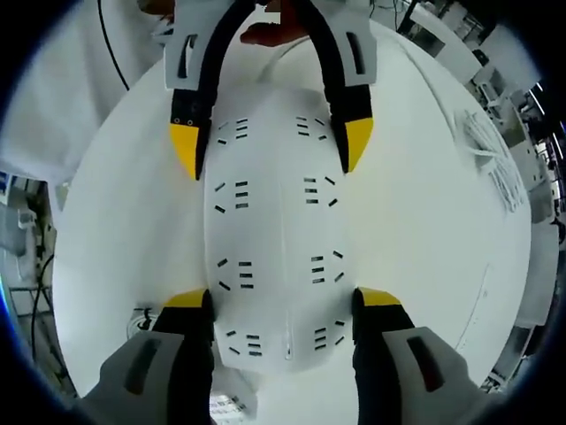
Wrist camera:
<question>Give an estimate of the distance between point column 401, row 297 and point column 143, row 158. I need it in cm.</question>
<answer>25.8 cm</answer>
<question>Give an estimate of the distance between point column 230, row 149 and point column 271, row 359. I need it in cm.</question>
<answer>13.3 cm</answer>
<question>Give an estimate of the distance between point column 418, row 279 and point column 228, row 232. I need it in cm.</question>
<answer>16.2 cm</answer>
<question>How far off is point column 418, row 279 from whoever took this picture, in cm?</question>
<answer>12.8 cm</answer>
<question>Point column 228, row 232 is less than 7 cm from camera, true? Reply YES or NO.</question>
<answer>NO</answer>
